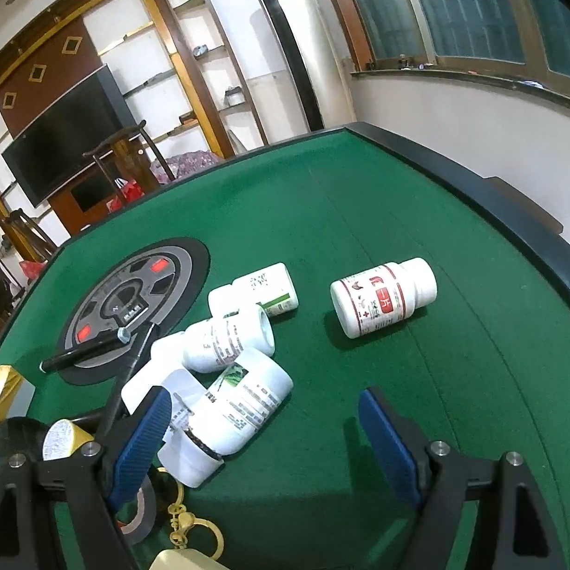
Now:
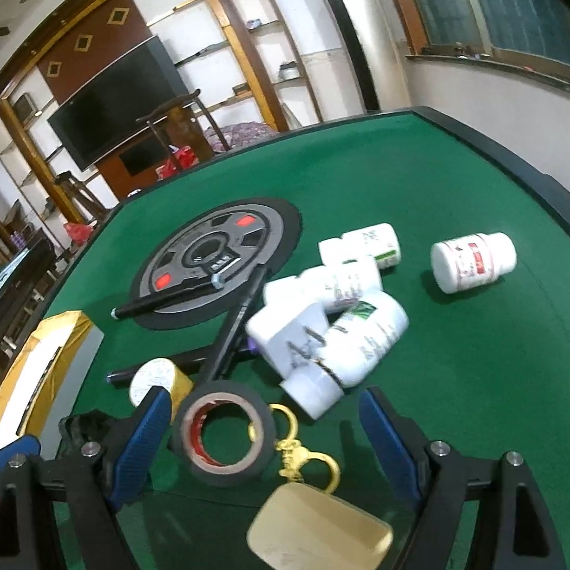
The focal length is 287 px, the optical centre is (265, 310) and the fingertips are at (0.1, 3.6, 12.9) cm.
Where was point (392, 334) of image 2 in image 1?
[268, 398]
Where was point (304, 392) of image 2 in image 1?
[174, 463]
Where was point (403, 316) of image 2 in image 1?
[282, 376]
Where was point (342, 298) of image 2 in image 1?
[223, 356]
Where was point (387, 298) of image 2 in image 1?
[263, 358]
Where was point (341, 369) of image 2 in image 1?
[210, 439]
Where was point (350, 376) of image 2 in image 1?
[222, 445]
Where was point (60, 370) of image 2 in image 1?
out of view
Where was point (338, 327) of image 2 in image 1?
[208, 393]
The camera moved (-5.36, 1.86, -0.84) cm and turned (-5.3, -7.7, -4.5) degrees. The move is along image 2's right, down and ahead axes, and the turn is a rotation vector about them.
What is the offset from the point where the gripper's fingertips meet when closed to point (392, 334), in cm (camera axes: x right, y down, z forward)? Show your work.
In image 1: (268, 398)
Lens distortion: too large to triangulate
Depth by eye ≈ 15.0 cm
Right of the camera ≈ 7.2 cm
Down from the camera ≈ 1.4 cm
From the fingertips = (right, down, depth) - fingertips = (7.2, 1.4, 15.0) - (0.1, 3.6, 12.9) = (7.1, -2.2, 2.1) cm
If I closed now, would that point be between the fingertips? no
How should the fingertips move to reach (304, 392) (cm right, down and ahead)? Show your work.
In image 1: (174, 463)
Lens distortion: too large to triangulate
Depth by eye ≈ 14.4 cm
Right of the camera ≈ 2.0 cm
Down from the camera ≈ 4.3 cm
From the fingertips = (right, down, depth) - fingertips = (2.0, 4.3, 14.4) - (0.1, 3.6, 12.9) = (1.9, 0.7, 1.5) cm
If I closed now, would that point be between the fingertips? maybe
